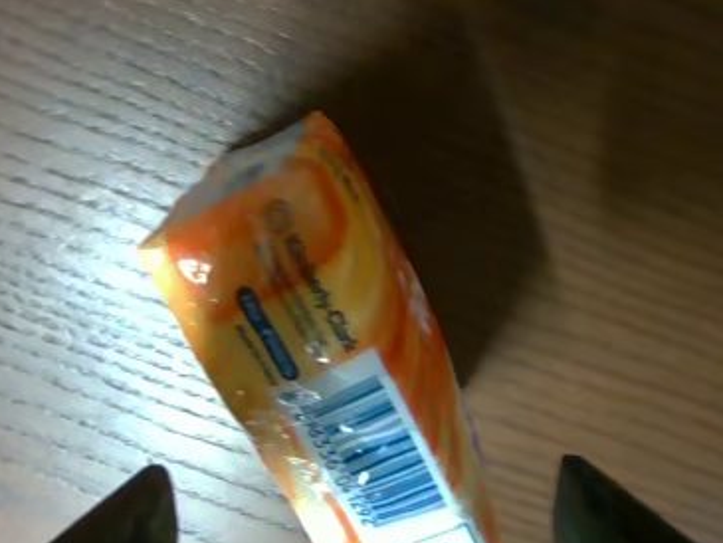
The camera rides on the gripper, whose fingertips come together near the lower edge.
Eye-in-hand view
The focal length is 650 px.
Q: Lining up with the orange snack packet — what's the left/right and up/down move for the gripper? Use centimeters. A rough figure will do.
A: 1 cm to the left and 4 cm up
